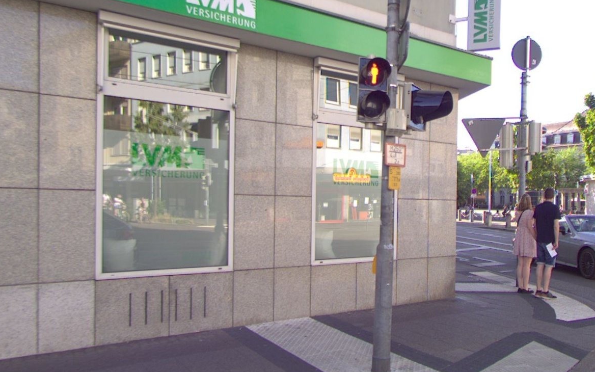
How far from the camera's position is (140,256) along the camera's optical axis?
18.1ft

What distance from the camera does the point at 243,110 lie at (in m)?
6.10

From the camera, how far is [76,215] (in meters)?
5.19

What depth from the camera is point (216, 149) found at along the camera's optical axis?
5.94 meters

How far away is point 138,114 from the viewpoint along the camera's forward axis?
1022 centimetres

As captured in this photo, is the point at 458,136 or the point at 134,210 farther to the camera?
the point at 458,136

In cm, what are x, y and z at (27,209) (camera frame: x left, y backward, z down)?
(252, -498, 22)

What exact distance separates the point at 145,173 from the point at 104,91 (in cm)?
88

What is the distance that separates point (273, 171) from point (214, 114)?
108cm

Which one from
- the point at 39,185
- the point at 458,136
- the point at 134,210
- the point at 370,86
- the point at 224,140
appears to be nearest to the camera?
the point at 370,86

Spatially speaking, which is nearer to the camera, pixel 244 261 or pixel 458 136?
pixel 244 261

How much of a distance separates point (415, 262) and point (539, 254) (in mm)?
2498

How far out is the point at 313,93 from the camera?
6588mm

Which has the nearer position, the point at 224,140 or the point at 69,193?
the point at 69,193

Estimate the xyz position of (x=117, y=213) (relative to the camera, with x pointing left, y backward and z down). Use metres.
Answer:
(1.85, -5.41, 0.28)

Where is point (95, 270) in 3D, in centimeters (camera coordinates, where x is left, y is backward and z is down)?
(201, -525, 82)

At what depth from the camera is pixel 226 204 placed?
6057 millimetres

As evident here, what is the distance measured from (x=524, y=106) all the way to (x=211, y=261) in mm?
6761

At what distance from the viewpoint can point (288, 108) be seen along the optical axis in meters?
6.37

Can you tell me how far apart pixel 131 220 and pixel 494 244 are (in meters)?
16.6

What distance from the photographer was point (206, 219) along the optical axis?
5866 millimetres

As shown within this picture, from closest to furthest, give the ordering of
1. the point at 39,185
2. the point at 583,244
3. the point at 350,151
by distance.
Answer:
the point at 39,185, the point at 350,151, the point at 583,244

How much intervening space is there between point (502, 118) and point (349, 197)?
14.3 ft
